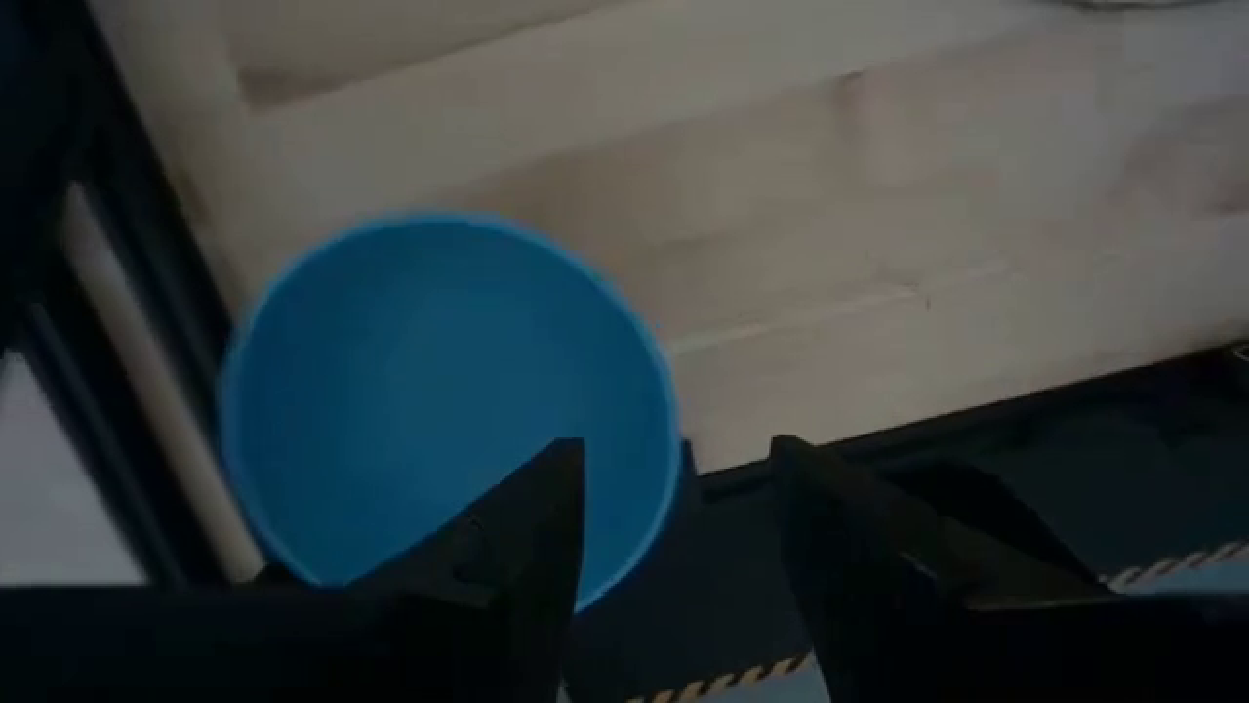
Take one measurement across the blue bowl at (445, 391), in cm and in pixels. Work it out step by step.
True size ≈ 15.2 cm
Edges: (221, 383), (678, 428)
Size in the image = √((678 − 221)² + (428 − 383)²) = 459 px
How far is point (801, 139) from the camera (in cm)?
25.0
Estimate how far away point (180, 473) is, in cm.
27.6
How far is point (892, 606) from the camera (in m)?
0.067
